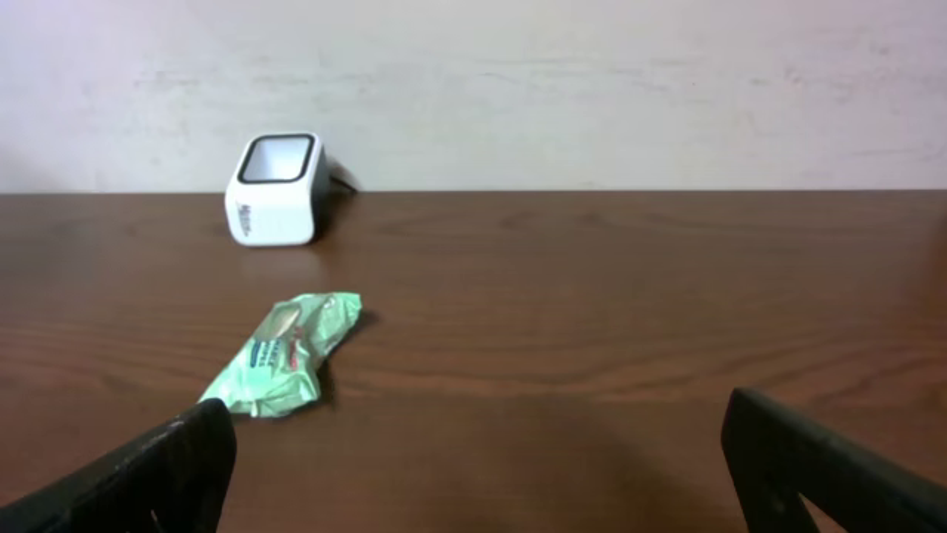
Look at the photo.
(1) Is the white barcode scanner closer to the image's right edge than to its left edge?
Solution: No
(2) Someone ordered these by distance from the lens, farthest first: the white barcode scanner, then the mint-green packet at (268, 384). Is that correct or wrong?
Solution: Correct
(3) For the longest reach from an image edge to the white barcode scanner, should the arm enter from the right or left edge?
Solution: Right
